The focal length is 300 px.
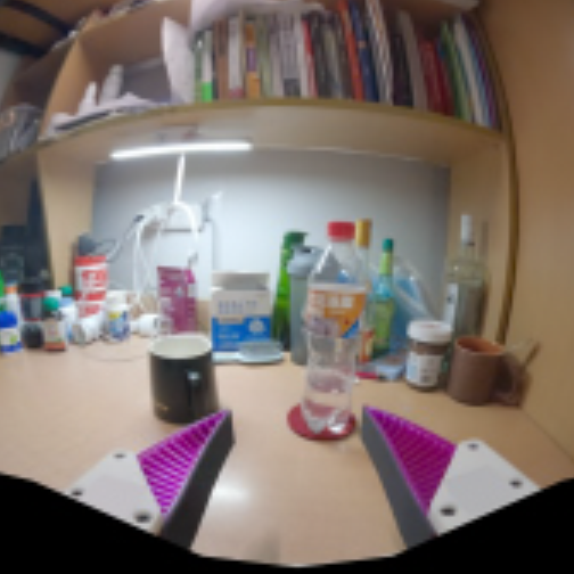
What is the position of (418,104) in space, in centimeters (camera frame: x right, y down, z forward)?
(22.5, -32.3, 41.2)

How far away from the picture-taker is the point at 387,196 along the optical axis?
813 millimetres

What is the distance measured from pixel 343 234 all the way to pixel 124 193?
81.7 cm

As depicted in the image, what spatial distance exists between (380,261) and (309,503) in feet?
1.546

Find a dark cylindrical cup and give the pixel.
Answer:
(182,377)

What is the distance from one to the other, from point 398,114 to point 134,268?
833 mm

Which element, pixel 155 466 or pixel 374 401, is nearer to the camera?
pixel 155 466

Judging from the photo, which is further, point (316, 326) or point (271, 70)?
point (271, 70)

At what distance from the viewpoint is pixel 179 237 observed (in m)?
0.851

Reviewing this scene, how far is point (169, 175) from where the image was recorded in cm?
82.1

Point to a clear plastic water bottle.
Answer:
[333, 298]

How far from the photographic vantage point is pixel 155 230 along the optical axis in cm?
84.6

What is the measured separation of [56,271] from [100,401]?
469 millimetres

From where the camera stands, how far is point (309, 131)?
0.546 m

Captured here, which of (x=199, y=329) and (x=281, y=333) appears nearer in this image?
(x=281, y=333)

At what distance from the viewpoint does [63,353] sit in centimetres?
49.1

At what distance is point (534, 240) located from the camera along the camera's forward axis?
37.0 centimetres

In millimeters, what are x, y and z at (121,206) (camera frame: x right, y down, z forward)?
(-540, -263, 838)

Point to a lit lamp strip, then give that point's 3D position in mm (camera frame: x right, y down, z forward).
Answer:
[175,148], at (-226, -280, 527)

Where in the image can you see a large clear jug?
[329,363]

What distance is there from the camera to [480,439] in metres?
0.311

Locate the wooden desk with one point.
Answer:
[52, 421]

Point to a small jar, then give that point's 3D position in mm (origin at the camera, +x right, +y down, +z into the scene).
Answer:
(428, 353), at (239, 112, 455)
